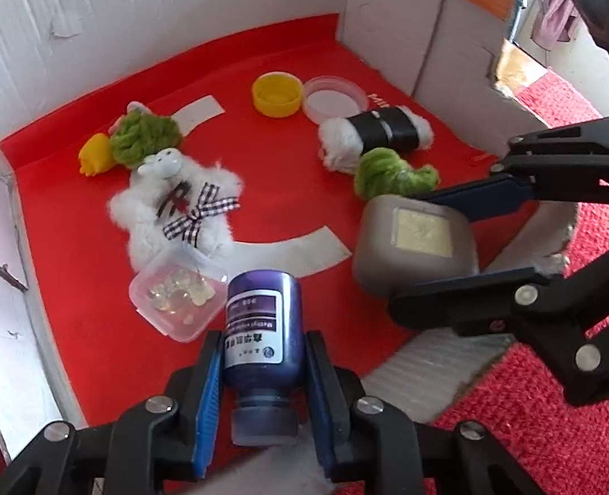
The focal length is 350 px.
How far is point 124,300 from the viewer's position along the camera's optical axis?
13.2cm

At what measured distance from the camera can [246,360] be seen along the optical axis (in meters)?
0.097

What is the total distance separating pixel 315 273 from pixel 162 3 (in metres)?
0.173

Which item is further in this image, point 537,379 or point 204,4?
point 204,4

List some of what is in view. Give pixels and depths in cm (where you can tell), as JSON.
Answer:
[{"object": "white plush animal", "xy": [171, 200], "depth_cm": 14.6}, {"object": "red box floor", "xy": [292, 49], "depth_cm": 23.0}, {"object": "yellow cap", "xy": [274, 93], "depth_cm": 19.6}, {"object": "black band", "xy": [375, 132]}, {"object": "clear round lid", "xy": [334, 99]}, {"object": "dark blue bottle", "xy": [259, 324], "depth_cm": 10.3}]

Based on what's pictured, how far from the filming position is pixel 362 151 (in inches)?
6.59

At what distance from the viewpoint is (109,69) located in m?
0.158

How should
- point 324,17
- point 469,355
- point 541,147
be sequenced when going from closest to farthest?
point 469,355 < point 541,147 < point 324,17

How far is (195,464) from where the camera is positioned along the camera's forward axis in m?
0.062

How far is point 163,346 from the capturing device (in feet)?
0.407

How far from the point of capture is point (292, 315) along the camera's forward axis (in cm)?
10.9

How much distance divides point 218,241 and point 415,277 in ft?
0.271

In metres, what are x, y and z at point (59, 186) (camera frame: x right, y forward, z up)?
(-0.135, 0.155, 0.035)

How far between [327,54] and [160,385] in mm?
245

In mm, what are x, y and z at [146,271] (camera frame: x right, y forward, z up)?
(-66, 133, -10)

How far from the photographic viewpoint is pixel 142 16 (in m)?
0.148

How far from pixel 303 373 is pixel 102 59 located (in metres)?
0.192

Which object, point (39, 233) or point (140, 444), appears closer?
point (140, 444)
